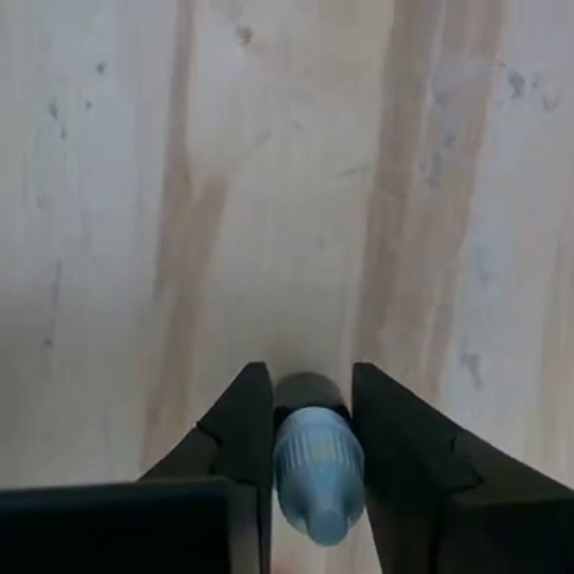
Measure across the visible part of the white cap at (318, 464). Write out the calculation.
Real size: about 2.2 cm
Opposite edges: (316, 406), (322, 543)
Size in pixels = sqrt((322 - 316)^2 + (543 - 406)^2) = 137 px
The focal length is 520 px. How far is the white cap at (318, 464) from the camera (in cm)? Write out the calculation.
Depth = focal length * real size / size in pixels = 520 * 2.2 / 137 = 8.4 cm
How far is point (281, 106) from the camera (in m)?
0.116
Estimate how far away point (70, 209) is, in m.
0.116
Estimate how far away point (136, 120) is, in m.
0.114
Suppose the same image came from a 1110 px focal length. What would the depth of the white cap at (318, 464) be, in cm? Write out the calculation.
Depth = focal length * real size / size in pixels = 1110 * 2.2 / 137 = 17.8 cm
